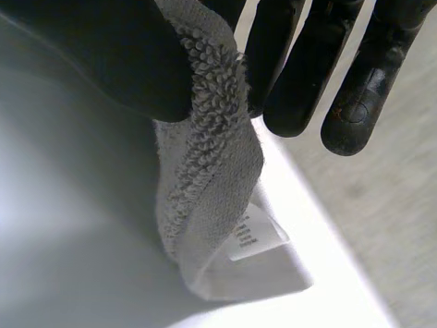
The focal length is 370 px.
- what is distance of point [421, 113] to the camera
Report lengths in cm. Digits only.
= 58.7
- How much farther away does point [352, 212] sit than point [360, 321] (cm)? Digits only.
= 11.2
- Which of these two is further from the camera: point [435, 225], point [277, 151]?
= point [277, 151]
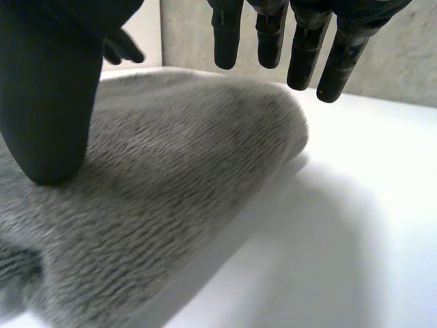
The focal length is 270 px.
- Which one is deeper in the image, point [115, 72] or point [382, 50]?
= point [115, 72]
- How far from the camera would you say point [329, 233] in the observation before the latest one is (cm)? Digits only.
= 63.9
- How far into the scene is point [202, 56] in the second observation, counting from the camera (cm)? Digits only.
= 80.0
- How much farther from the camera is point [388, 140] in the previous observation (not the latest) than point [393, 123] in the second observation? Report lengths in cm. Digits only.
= 19.6
